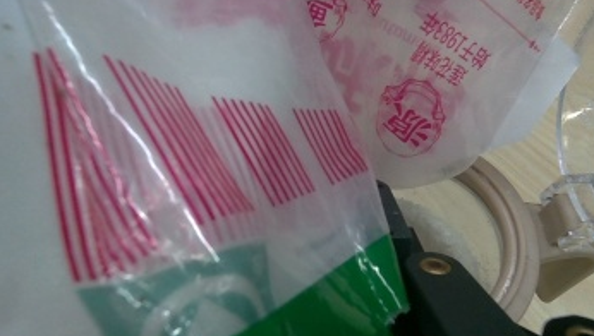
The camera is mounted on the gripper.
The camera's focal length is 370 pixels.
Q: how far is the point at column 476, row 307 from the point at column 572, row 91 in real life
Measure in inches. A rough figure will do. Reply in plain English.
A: I'd say 11 in.
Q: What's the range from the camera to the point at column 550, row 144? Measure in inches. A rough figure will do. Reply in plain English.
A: Roughly 9 in from the viewpoint.
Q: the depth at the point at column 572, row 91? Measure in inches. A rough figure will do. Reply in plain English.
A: That's 10 in.
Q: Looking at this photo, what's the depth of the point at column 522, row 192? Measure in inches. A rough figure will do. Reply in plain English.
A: Somewhere near 9 in.
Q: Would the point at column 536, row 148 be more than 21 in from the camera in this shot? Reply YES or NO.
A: NO
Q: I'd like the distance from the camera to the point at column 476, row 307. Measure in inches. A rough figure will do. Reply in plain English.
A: 2 in from the camera.
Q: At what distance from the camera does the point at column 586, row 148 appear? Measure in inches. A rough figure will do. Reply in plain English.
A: About 9 in.
